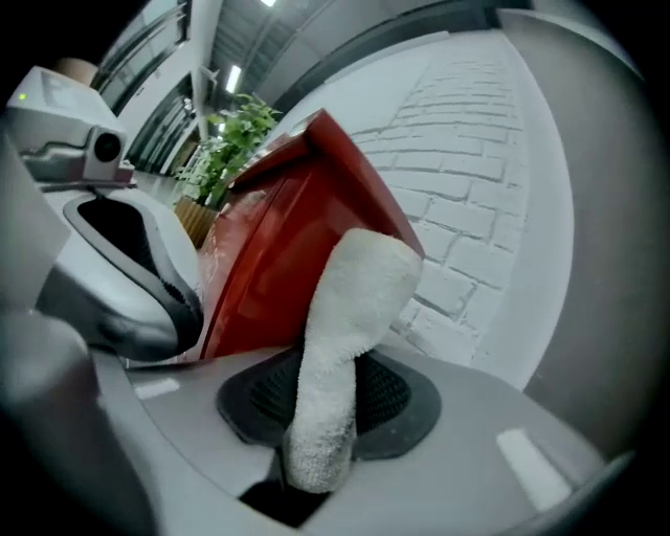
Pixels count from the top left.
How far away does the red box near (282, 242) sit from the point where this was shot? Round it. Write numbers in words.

three inches

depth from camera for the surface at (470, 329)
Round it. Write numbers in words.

six inches

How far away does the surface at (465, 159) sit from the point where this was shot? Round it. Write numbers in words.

nine inches

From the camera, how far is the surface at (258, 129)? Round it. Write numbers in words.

forty-two inches

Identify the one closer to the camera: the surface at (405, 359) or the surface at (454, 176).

the surface at (405, 359)

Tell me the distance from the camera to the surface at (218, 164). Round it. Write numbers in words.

forty inches

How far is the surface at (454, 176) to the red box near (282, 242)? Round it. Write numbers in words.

fourteen inches

